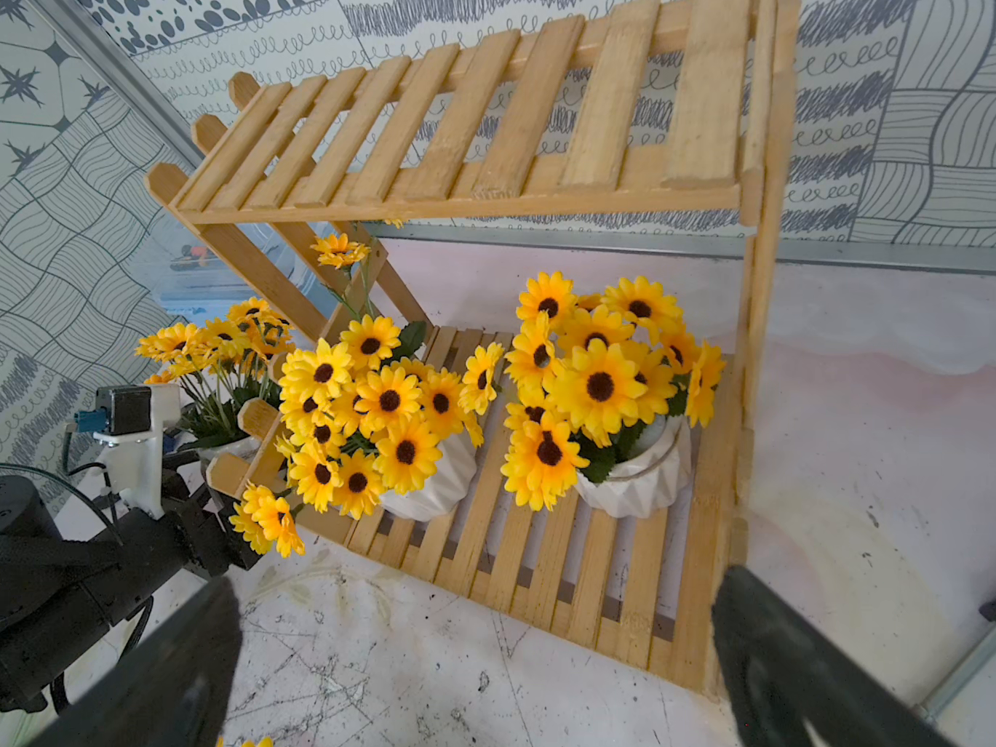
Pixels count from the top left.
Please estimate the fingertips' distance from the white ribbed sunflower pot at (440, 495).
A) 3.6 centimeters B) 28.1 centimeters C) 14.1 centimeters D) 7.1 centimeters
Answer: B
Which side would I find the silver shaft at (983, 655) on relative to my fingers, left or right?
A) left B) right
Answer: B
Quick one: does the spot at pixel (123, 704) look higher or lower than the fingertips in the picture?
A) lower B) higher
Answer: A
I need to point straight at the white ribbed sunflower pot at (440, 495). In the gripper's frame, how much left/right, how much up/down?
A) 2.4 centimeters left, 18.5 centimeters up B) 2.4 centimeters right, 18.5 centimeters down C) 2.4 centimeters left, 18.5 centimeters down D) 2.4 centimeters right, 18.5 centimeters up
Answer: C
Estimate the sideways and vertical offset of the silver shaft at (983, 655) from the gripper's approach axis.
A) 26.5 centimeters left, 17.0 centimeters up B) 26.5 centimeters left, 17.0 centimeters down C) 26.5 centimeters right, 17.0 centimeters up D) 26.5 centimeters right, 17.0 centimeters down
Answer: D
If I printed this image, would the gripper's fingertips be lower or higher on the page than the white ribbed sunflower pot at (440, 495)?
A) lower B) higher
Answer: A
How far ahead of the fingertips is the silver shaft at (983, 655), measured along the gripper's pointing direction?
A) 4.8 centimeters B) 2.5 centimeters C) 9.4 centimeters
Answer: C
